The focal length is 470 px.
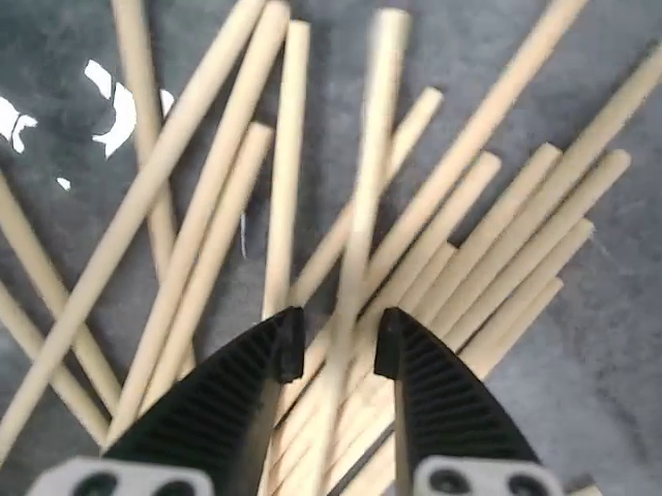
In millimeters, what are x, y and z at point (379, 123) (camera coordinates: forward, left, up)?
(103, -8, 28)

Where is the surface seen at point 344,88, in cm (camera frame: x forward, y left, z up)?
(10.7, -0.1, 3.7)

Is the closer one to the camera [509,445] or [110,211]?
[509,445]

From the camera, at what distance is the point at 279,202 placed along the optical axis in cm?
11.1

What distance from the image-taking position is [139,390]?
13.0 cm

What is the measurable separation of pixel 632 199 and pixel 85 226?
0.457 ft

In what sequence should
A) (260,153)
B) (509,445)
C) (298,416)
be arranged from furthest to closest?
(298,416) → (260,153) → (509,445)

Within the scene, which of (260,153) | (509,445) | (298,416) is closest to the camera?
(509,445)

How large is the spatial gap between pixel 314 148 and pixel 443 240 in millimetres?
38

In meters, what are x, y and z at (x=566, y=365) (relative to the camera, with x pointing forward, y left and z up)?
(0.139, -0.067, -0.035)

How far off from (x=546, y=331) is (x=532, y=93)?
66mm

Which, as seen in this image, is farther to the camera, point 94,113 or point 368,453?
point 368,453

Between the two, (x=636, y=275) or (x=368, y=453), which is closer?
(x=636, y=275)

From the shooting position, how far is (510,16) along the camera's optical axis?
0.101m

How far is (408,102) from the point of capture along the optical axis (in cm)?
10.8

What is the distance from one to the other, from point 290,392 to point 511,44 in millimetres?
104

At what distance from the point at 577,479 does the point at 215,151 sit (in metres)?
0.156

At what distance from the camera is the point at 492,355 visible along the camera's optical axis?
0.128 meters

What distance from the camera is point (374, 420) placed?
0.452ft

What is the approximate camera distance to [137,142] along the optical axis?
4.27 inches

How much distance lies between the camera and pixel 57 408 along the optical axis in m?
0.144

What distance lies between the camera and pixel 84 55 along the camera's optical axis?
0.104 m
